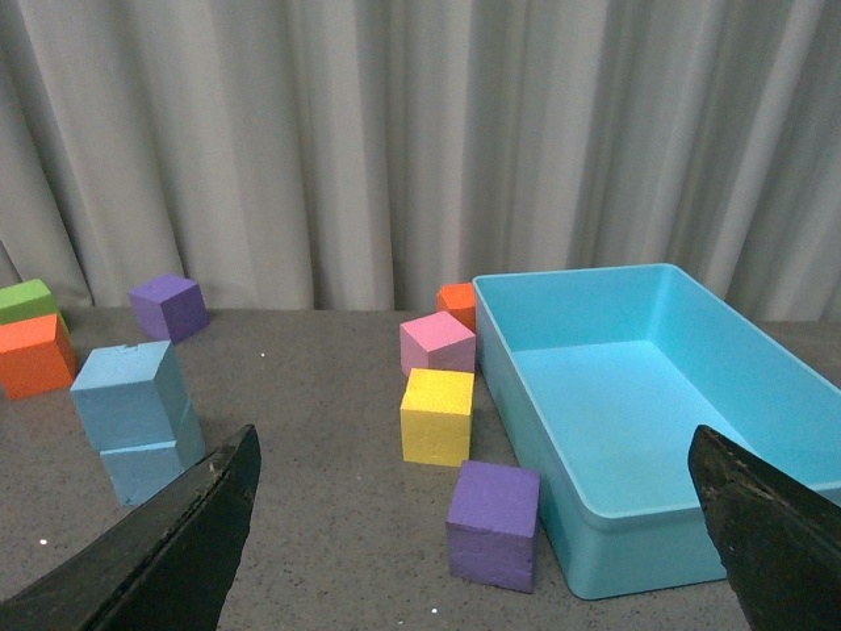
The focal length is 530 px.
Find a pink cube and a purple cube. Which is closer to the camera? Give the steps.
Pink cube: at (436, 342), depth ≈ 52.4 cm
Purple cube: at (492, 519), depth ≈ 34.1 cm
Comparison: 34.1 < 52.4
Answer: purple cube
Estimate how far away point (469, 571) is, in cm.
36.2
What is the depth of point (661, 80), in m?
0.599
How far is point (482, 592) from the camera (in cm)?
36.0
